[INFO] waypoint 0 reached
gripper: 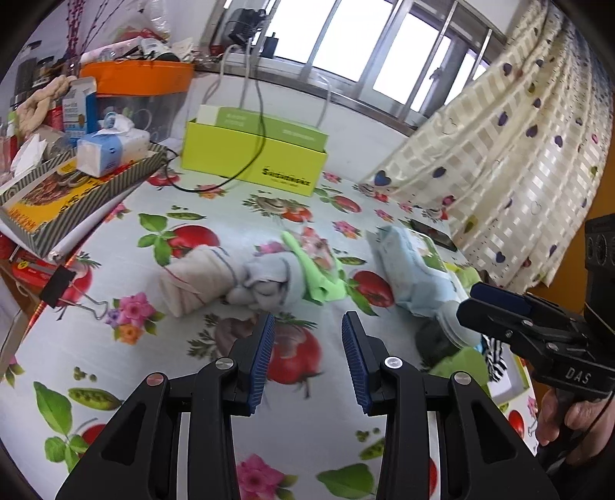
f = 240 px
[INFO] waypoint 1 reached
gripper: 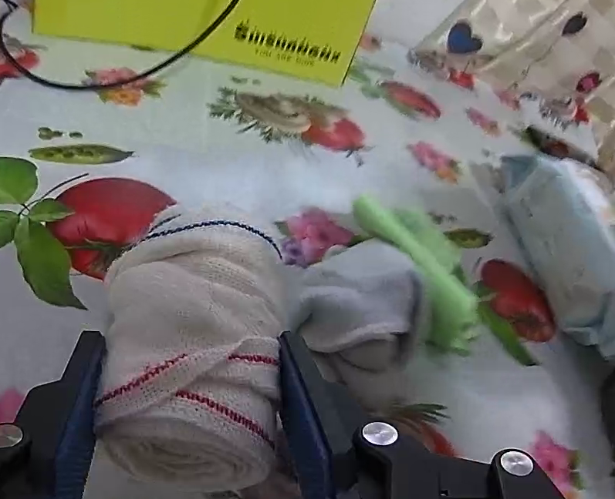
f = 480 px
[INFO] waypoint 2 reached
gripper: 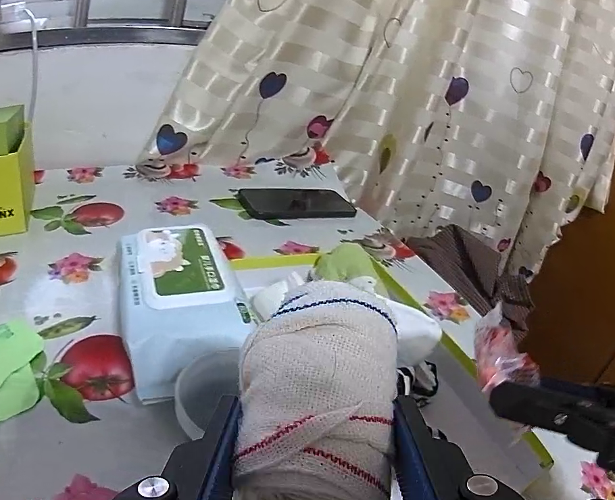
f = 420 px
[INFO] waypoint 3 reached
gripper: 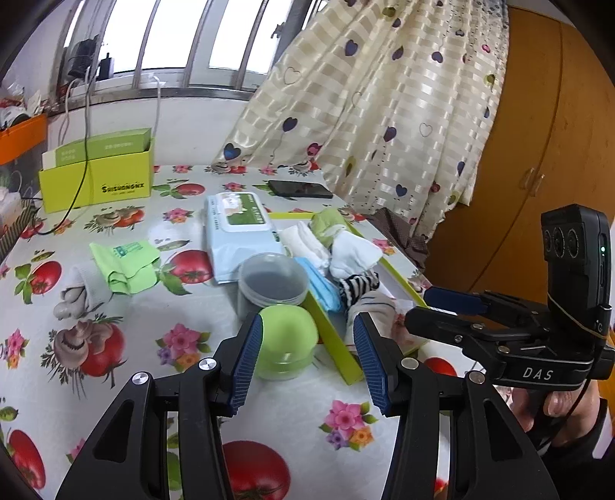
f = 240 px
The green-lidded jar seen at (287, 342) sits 0.173 meters from the camera.
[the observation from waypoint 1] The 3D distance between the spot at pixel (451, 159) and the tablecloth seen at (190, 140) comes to 0.230 meters.
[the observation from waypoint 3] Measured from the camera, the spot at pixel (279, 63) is 0.451 meters away.
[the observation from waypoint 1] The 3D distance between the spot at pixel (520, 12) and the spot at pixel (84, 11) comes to 0.527 meters.
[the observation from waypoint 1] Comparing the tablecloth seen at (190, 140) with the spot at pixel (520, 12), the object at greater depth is the spot at pixel (520, 12).
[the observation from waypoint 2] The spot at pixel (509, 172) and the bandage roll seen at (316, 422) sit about 0.871 meters from each other.
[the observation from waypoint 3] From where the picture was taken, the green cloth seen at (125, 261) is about 0.244 meters away.
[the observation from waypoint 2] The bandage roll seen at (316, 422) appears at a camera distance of 0.091 meters.
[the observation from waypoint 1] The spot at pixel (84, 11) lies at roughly 0.302 meters from the camera.
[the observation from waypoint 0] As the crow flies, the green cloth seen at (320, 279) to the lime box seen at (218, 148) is 0.315 meters.
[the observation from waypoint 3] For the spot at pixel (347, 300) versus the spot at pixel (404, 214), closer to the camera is the spot at pixel (347, 300).
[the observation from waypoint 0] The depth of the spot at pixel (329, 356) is 0.216 meters.
